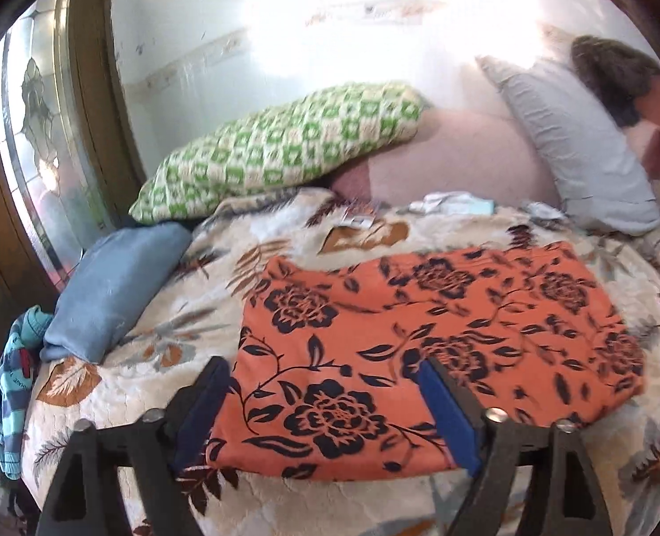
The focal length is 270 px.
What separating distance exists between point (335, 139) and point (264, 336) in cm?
39.0

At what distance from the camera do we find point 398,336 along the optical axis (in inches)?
9.23

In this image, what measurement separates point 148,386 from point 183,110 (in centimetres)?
104.0

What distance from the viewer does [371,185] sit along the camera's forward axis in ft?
1.84

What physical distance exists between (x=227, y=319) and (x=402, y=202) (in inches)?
16.43

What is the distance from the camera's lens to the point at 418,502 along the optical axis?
0.14 metres

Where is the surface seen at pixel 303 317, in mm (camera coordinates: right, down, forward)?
(-25, 48, 262)

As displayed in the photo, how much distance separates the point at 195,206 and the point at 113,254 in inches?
8.01

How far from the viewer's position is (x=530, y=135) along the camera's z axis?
0.44 metres

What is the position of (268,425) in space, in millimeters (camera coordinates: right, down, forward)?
(-45, 117, 174)

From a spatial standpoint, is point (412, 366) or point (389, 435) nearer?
point (389, 435)

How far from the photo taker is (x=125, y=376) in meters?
0.25

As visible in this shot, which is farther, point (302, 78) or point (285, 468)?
point (302, 78)

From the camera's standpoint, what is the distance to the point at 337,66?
2.230 ft

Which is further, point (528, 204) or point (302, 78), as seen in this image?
point (302, 78)

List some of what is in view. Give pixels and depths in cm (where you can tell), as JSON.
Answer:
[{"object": "leaf-print blanket", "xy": [101, 407]}, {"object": "blue cushion", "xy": [110, 291], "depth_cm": 32.6}, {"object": "green checked pillow", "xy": [279, 149], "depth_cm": 48.1}, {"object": "folded orange floral garment", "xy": [434, 336], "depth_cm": 23.3}]

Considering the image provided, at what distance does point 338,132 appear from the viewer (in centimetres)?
46.8

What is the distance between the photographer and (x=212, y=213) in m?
0.56
